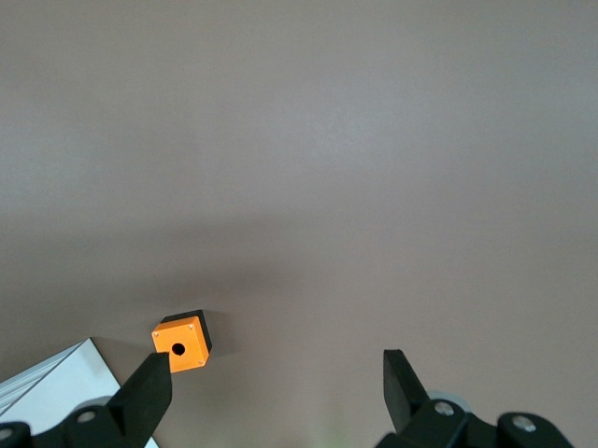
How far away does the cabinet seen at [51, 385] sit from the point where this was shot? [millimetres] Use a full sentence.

Looking through the camera, the cabinet seen at [51, 385] is about 531 millimeters away.

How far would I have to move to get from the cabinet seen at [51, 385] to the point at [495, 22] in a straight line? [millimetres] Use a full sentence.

Between the cabinet seen at [51, 385] and the point at [495, 22], the distance is 892 millimeters.

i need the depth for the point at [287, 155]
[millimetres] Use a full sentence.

The camera's distance to the point at [287, 155] comes out to 610 millimeters.

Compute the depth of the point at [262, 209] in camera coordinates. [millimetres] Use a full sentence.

Along the camera's viewing axis, the point at [262, 209] is 625 millimeters out.

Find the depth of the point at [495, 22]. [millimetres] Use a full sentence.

The point at [495, 22] lies at roughly 583 millimeters from the camera.

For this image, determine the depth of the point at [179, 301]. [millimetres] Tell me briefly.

The point at [179, 301] is at a depth of 648 millimeters.

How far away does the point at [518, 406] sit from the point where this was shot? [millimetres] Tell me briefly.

The point at [518, 406] is at a depth of 702 millimeters.

